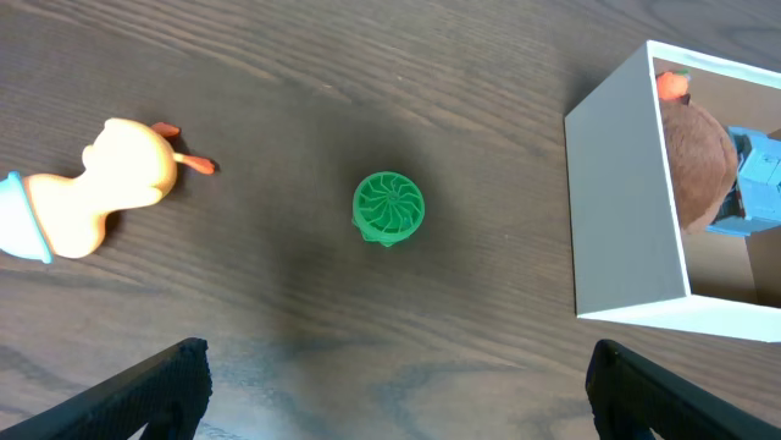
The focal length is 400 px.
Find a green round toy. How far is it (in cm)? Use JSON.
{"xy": [388, 208], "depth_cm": 27.9}
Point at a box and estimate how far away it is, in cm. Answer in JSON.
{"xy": [663, 279], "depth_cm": 23.4}
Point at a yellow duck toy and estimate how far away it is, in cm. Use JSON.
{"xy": [55, 208], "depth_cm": 22.4}
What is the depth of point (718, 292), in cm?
34.2
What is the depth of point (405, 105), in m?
0.342
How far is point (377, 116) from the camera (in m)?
0.333
